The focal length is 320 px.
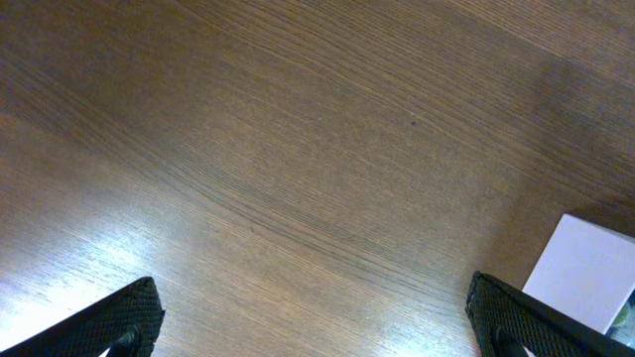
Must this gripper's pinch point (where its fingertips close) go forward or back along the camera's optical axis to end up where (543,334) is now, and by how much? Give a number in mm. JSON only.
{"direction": "back", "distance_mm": 30}

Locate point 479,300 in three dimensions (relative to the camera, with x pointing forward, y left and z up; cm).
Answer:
(9.0, -4.5, -3.4)

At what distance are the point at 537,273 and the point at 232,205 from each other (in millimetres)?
315

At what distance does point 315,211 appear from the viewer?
33.3 centimetres

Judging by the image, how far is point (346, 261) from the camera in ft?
1.11

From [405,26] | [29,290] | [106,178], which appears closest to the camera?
[405,26]

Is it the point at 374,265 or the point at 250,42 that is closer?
the point at 250,42

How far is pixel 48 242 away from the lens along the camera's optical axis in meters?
0.37

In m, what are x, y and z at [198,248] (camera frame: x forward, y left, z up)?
(0.352, 0.132, -0.076)

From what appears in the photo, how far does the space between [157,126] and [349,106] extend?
0.651ft

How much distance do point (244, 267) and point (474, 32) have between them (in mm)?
325

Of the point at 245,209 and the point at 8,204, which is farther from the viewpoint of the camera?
the point at 8,204

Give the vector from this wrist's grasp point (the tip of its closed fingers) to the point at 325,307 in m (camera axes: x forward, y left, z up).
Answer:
(0.256, -0.009, -0.107)

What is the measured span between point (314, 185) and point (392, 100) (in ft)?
0.37

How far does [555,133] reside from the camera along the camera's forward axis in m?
0.30

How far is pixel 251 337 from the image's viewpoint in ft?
1.20

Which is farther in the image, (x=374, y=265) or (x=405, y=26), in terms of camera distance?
(x=374, y=265)

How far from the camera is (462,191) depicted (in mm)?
316

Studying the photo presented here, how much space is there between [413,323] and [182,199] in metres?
0.28

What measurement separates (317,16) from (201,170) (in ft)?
0.62

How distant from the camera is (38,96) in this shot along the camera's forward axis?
33.7cm

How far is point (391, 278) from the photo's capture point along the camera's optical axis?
339 mm

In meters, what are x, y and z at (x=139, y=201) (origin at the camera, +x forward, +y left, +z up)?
(0.348, 0.195, -0.024)

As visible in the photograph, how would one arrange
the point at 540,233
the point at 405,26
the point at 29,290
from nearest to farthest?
the point at 405,26 → the point at 540,233 → the point at 29,290

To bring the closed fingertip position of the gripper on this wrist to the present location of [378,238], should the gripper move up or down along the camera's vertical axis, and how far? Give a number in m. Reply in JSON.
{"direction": "down", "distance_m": 0.027}

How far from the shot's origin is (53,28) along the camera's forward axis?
32.3 centimetres

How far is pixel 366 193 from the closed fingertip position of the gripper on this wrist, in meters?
0.23
